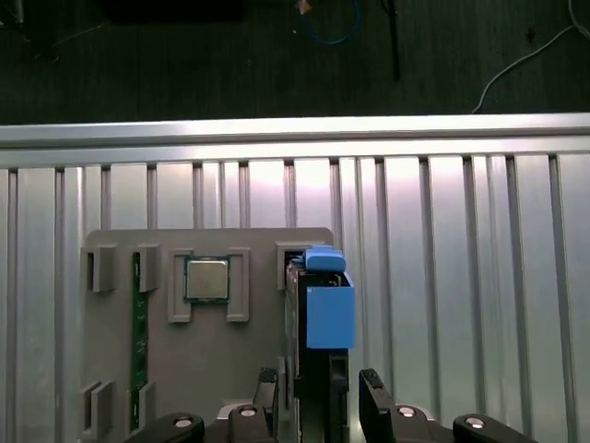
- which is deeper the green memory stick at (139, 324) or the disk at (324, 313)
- the green memory stick
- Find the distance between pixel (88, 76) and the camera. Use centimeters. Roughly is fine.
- 112 centimeters
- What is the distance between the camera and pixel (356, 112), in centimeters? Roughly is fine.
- 113 centimeters
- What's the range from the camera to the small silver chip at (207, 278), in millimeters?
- 289 millimeters
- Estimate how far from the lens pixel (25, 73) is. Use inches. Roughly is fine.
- 44 inches
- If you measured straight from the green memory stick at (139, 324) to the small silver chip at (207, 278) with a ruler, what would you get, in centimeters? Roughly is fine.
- 6 centimeters
